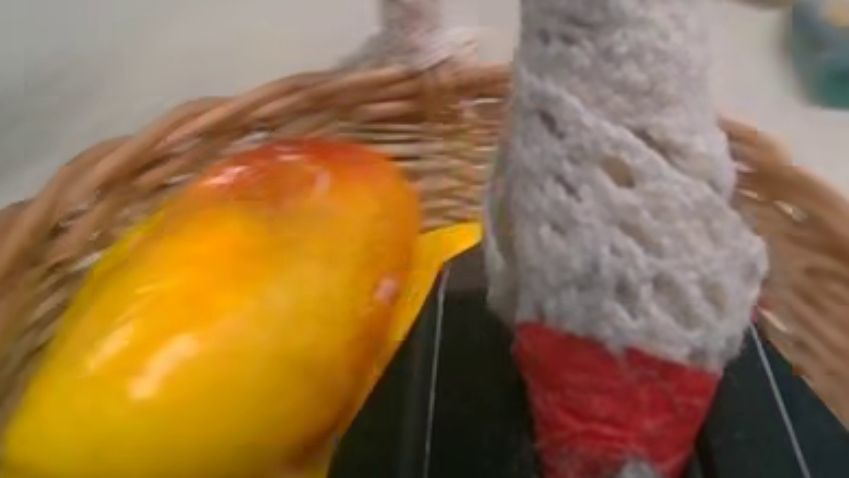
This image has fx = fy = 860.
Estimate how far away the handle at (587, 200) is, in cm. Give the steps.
Actual span ~ 1.8 cm
Edges: (489, 200), (732, 200)
Span in pixels = 732 - 489 = 243 px
Depth = focal length * actual span / span in pixels = 860 * 1.8 / 243 = 6.4 cm
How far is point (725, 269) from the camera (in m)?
0.06
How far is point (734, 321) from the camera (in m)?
0.06
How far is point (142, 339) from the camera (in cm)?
14.7
